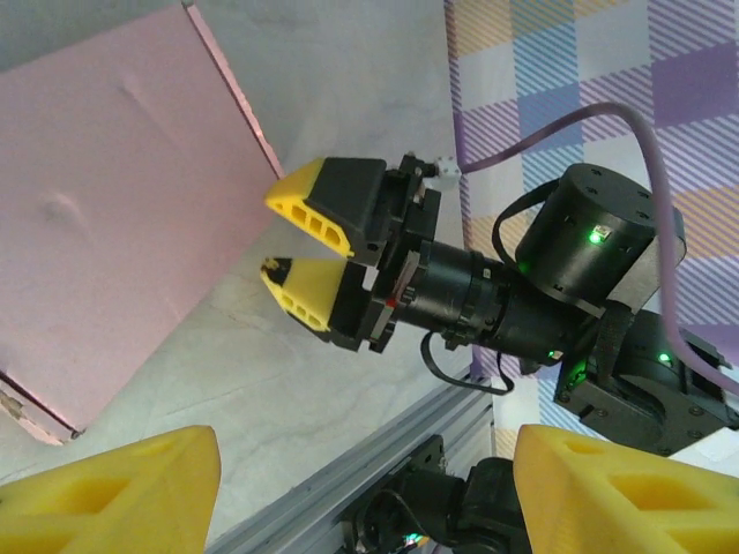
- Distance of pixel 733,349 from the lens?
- Approx. 574 mm.
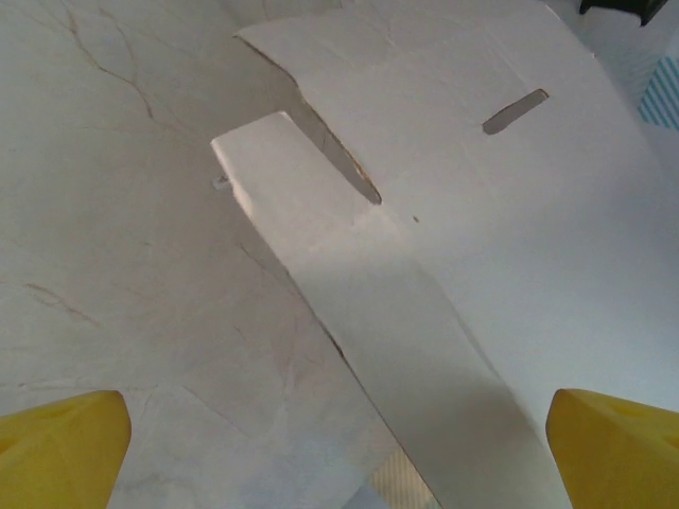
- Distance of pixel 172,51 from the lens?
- Approx. 123 mm.
